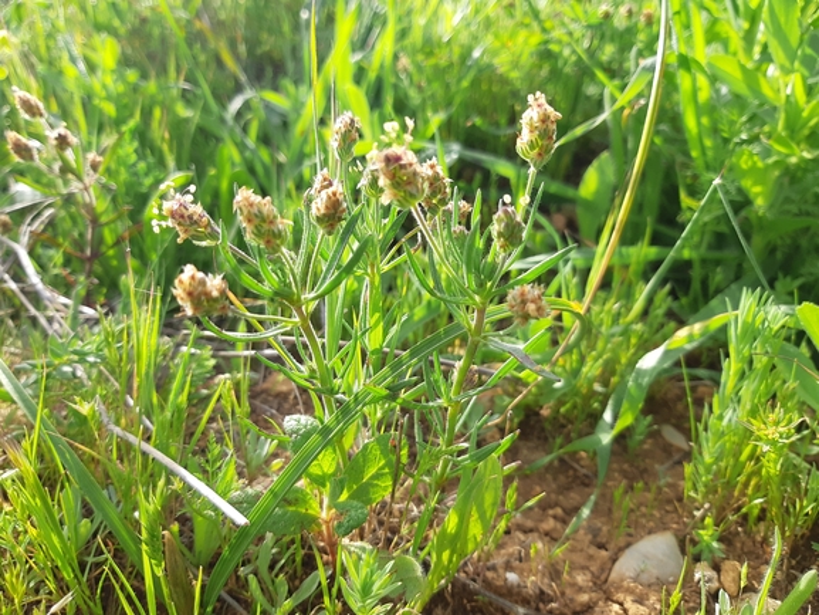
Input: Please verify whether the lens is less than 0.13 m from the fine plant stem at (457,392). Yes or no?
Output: no
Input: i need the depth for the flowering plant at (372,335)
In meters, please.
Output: 0.221 m
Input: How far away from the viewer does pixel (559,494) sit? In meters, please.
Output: 0.259 m
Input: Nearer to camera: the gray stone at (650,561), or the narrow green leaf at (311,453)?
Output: the narrow green leaf
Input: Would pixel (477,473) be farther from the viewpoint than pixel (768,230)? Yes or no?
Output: no
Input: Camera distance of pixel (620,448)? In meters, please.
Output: 0.274 m
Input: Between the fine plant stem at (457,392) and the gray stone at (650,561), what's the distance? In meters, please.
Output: 0.063 m
